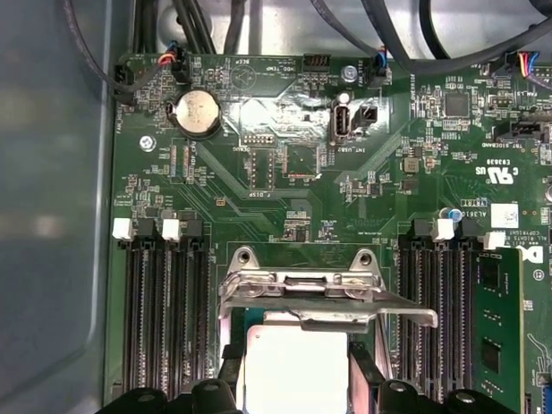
Along the viewing direction, how far away is point 94,277? [inches] No need to be exact.
Answer: Approximately 6 in
need distance point 167,315 to point 26,153
[inches] No need to be exact.
Answer: Approximately 3 in
Camera-to-point 167,315 range? [inches] No need to be exact.
Answer: Approximately 6 in
